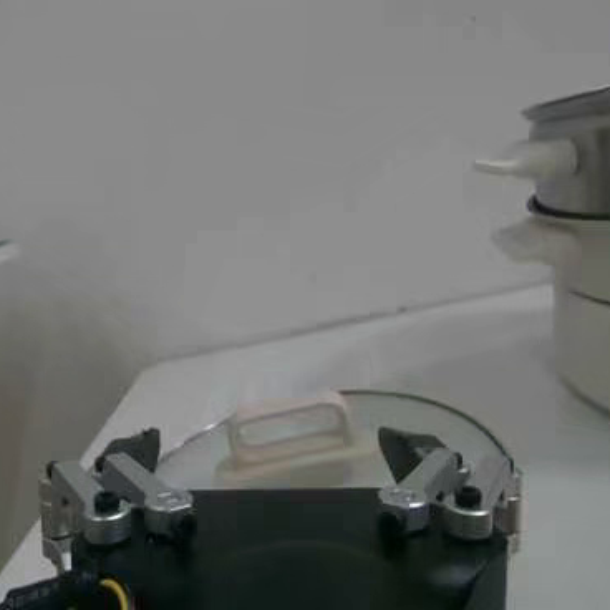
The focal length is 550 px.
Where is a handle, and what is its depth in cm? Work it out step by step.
Location: (537, 159)
Edge pixels: (474, 163), (577, 158)
Size in pixels = √((577 − 474)² + (163 − 158)²) = 103 px
Real size ≈ 6.6 cm
Distance = focal length × real size / size in pixels = 550 × 6.6 / 103 = 35.2 cm
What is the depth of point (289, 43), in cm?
64.7
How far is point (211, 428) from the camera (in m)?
0.525
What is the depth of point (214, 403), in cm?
58.2
